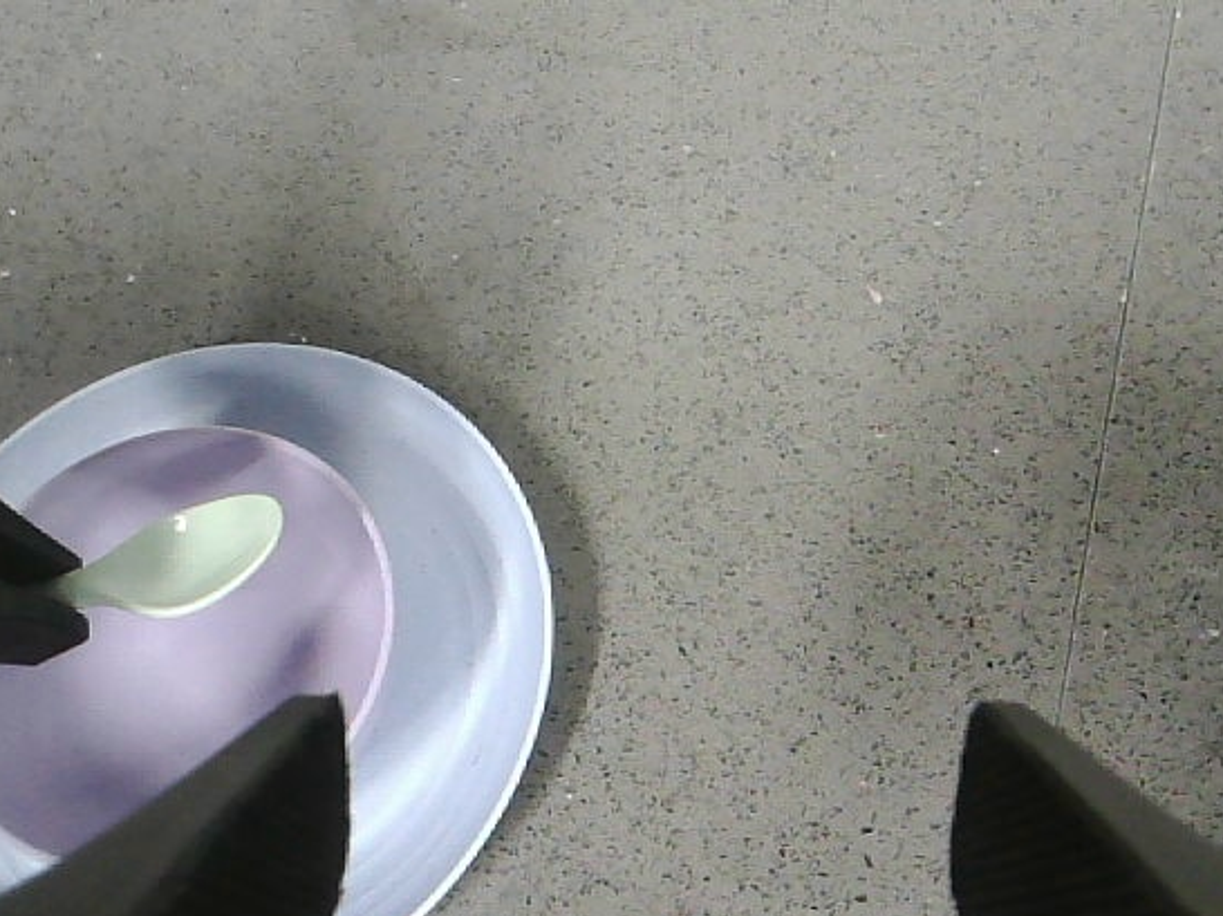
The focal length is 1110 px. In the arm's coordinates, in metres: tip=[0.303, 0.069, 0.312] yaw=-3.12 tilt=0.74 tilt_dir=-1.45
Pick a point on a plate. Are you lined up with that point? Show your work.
Plate: at (471, 630)
Going straight down, the gripper lands at: (710, 874)
Error right in the image ≈ -0.080 m
Error up in the image ≈ 0.077 m
Image right, in the arm's axes = (cos(yaw), sin(yaw)) = (cos(-3.12), sin(-3.12)) = (-1.000, -0.022)
Image up, in the arm's axes = (-sin(yaw), cos(yaw)) = (0.022, -1.000)
Move = error right · image right + error up · image up = -0.080 · (-1.000, -0.022) + 0.077 · (0.022, -1.000) = (0.082, -0.075) m
New position = tip + move = (0.303, 0.069) + (0.082, -0.075) = (0.385, -0.006) m
Distance to move = √(0.082² + (-0.075)²) = 0.111 m
Lined up (within 0.02 m)? 0.111 ≥ 0.02, so no
